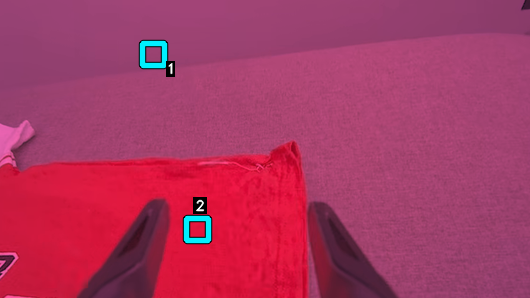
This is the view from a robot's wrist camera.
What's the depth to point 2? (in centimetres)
From the lens, point 2 is about 25.7 centimetres away.
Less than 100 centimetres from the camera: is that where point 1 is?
yes
